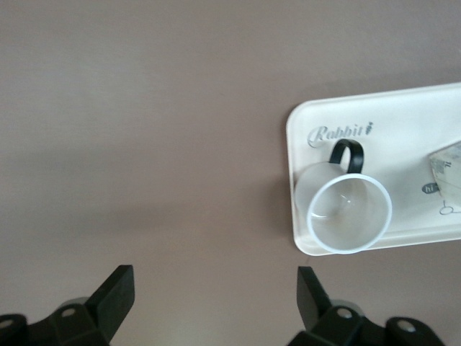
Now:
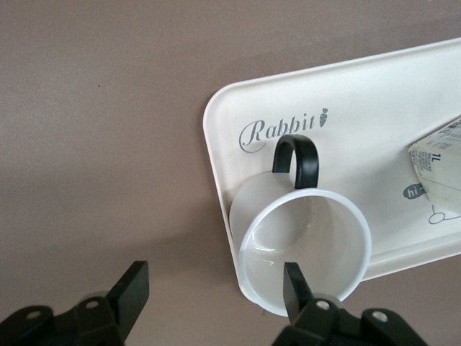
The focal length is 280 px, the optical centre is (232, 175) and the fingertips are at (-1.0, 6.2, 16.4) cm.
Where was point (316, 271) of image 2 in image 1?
[350, 232]
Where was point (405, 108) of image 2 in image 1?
[431, 127]
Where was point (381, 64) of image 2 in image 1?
[416, 95]
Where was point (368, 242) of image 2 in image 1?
[389, 214]
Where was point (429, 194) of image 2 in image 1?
[441, 191]
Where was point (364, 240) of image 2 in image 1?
[387, 212]
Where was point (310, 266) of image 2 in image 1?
[347, 229]
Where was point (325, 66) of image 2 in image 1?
[376, 94]
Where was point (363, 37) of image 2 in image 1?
[405, 75]
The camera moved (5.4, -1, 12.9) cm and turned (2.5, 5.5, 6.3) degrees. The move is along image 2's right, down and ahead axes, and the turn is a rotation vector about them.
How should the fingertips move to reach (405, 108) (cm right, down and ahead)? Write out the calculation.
Match in image 1: (431, 127)
Lens distortion: small
Corrected for the turn = (431, 127) rotated by (-2.5, -5.5, -6.3) degrees = (387, 123)
Disparity in x = 387 - 405 = -18 px
Pixels from centre = 387 - 232 = 155 px
Depth = (focal length · move right - pixels from centre · move ahead) / disparity = (280 · 5.4 - 155 · 12.9) / (-18) = (1512 - 1999.5) / (-18) = -487.5 / (-18) = 27.1 cm
Right of the camera ≈ 16.9 cm
Down from the camera ≈ -6.6 cm
From the fingertips = (right, down, depth) - fingertips = (16.9, -6.6, 27.1) - (-1.0, 6.2, 16.4) = (17.9, -12.8, 10.7) cm
Would closing now pinch that exact spot? no
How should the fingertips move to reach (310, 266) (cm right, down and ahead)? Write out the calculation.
Match in image 1: (347, 229)
Lens distortion: small
Corrected for the turn = (347, 229) rotated by (-2.5, -5.5, -6.3) degrees = (323, 228)
Disparity in y = 228 - 266 = -38 px
Pixels from centre = 228 - 175 = 53 px
Depth = (focal length · move down - pixels from centre · move ahead) / disparity = (280 · (-1) - 53 · 12.9) / (-38) = (-280 - 683.7) / (-38) = -963.7 / (-38) = 25.4 cm
Right of the camera = (x - centre x) · depth / focal length = (310 - 232) · 25.4 / 280 = 7.1 cm
Down from the camera = (y - centre y) · depth / focal length = (266 - 175) · 25.4 / 280 = 8.3 cm
From the fingertips = (right, down, depth) - fingertips = (7.1, 8.3, 25.4) - (-1.0, 6.2, 16.4) = (8.1, 2.1, 9.0) cm
Would closing now pinch that exact spot? no
